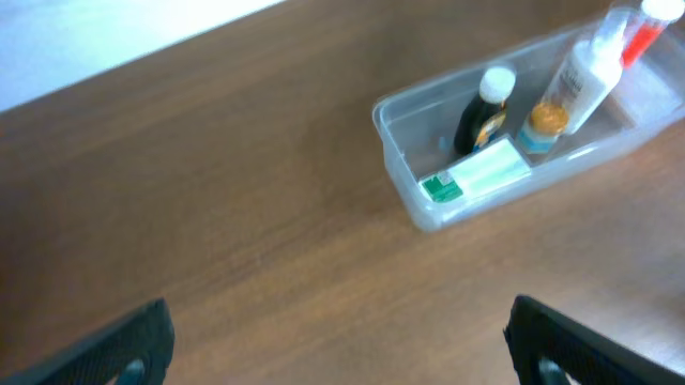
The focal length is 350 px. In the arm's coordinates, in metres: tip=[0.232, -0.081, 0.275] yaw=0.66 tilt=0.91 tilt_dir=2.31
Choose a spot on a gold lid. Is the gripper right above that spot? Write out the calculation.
Gold lid: at (548, 119)
Spot straight below the gripper: (370, 349)
Gap right in the image: about 0.205 m
Gap up in the image: about 0.231 m
Image right, in the arm's axes = (cos(yaw), sin(yaw)) = (cos(0.66), sin(0.66)) = (0.790, 0.613)
Image up, in the arm's axes = (-sin(yaw), cos(yaw)) = (-0.613, 0.790)
Move = gap right * image right + gap up * image up = 0.205 * (0.790, 0.613) + 0.231 * (-0.613, 0.790) = (0.020, 0.308) m
New position = tip + move = (0.232, -0.081) + (0.020, 0.308) = (0.252, 0.227) m
Length of the move = sqrt(0.020^2 + 0.308^2) = 0.309 m
Lined up (within 0.02 m)? 0.309 >= 0.02, so no
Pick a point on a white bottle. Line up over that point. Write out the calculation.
White bottle: at (585, 79)
Spot straight below the gripper: (370, 349)
Gap right in the image: about 0.232 m
Gap up in the image: about 0.252 m
Image right, in the arm's axes = (cos(yaw), sin(yaw)) = (cos(0.66), sin(0.66)) = (0.790, 0.613)
Image up, in the arm's axes = (-sin(yaw), cos(yaw)) = (-0.613, 0.790)
Move = gap right * image right + gap up * image up = 0.232 * (0.790, 0.613) + 0.252 * (-0.613, 0.790) = (0.029, 0.341) m
New position = tip + move = (0.232, -0.081) + (0.029, 0.341) = (0.261, 0.260) m
Length of the move = sqrt(0.029^2 + 0.341^2) = 0.342 m
Lined up to begin with (within 0.02 m)? 0.342 >= 0.02, so no
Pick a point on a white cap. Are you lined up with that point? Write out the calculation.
White cap: at (498, 80)
Spot straight below the gripper: (370, 349)
Gap right in the image: about 0.133 m
Gap up in the image: about 0.235 m
Image right, in the arm's axes = (cos(yaw), sin(yaw)) = (cos(0.66), sin(0.66)) = (0.790, 0.613)
Image up, in the arm's axes = (-sin(yaw), cos(yaw)) = (-0.613, 0.790)
Move = gap right * image right + gap up * image up = 0.133 * (0.790, 0.613) + 0.235 * (-0.613, 0.790) = (-0.039, 0.267) m
New position = tip + move = (0.232, -0.081) + (-0.039, 0.267) = (0.193, 0.186) m
Length of the move = sqrt((-0.039)^2 + 0.267^2) = 0.270 m
Lined up (within 0.02 m)? 0.270 >= 0.02, so no
